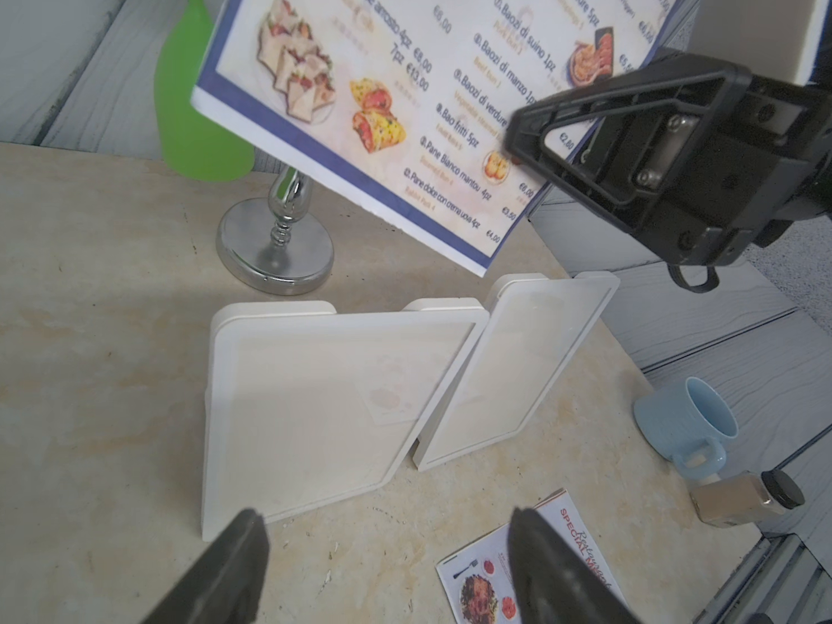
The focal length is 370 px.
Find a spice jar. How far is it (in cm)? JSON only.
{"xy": [750, 496], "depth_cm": 47.2}
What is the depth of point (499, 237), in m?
0.173
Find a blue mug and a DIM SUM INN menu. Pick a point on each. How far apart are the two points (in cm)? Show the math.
Blue mug: pixel (686, 422), depth ≈ 52.1 cm
DIM SUM INN menu: pixel (377, 58), depth ≈ 11.9 cm
Gap in the image plane ≈ 48.5 cm
Depth gap = 52.1 - 11.9 = 40.2 cm
Total distance = sqrt(gap in the image plane^2 + depth gap^2) = sqrt(48.5^2 + 40.2^2) = 63.0 cm
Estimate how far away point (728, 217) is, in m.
0.147
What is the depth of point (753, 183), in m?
0.139
